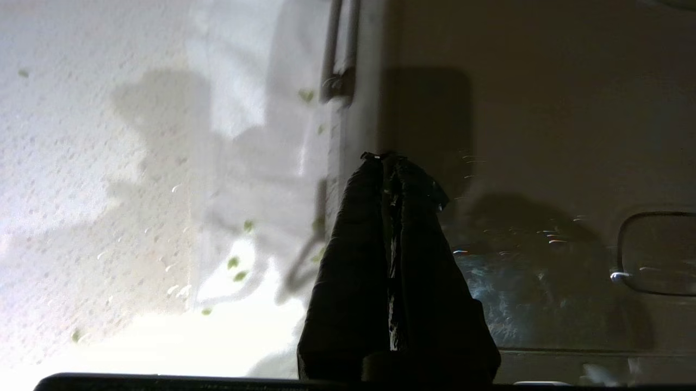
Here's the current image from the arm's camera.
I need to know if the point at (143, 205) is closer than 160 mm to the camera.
no
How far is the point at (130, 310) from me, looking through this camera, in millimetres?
298 mm
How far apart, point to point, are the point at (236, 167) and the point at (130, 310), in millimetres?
152 mm
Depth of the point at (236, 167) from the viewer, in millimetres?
319 mm
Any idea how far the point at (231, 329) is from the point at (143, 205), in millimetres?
137 mm
